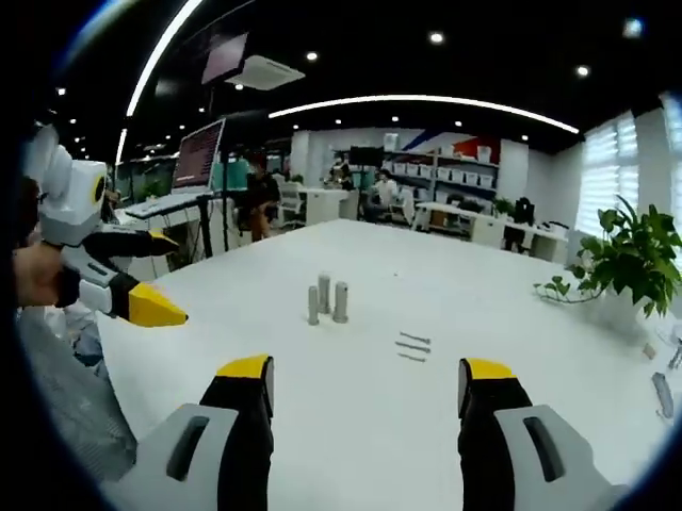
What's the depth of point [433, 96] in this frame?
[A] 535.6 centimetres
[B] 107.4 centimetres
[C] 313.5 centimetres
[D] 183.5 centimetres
C
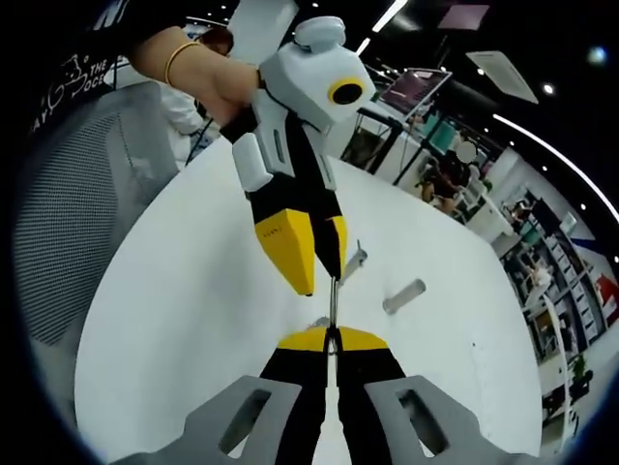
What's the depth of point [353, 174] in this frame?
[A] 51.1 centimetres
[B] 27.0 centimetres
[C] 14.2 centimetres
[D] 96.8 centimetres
A
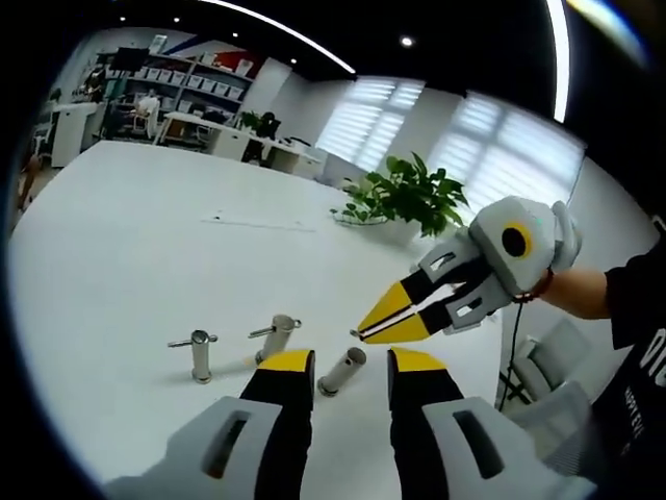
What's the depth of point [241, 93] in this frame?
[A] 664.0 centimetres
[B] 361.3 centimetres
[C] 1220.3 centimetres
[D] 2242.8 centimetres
B
